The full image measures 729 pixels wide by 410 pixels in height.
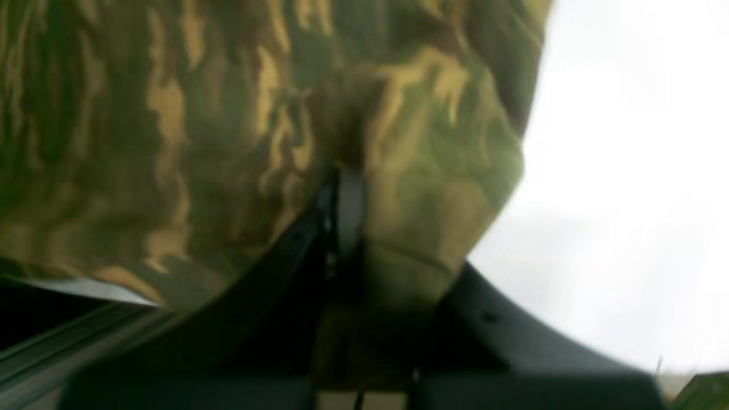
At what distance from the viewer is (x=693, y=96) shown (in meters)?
0.144

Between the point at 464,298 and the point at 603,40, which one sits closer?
the point at 464,298

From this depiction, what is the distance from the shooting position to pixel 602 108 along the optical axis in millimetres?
149

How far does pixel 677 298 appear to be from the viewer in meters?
0.156

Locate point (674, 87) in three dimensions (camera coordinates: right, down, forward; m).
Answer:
(0.146, -0.055, 0.145)

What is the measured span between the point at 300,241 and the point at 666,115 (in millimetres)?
180

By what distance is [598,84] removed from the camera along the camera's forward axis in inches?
5.84

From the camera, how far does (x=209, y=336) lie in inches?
2.06

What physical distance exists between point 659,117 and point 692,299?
94 millimetres

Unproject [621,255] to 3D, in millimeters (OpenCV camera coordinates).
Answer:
(130, 26, 157)

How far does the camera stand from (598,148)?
0.152 m

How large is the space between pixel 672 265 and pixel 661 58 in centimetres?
10.1

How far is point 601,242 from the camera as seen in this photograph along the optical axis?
0.518 ft

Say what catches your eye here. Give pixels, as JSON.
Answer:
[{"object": "T-shirt", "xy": [228, 113]}]

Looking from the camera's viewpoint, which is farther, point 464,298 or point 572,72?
point 572,72

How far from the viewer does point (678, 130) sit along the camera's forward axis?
0.146 m

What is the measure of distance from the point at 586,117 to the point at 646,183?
4.3 centimetres

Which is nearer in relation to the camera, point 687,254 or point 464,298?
point 464,298
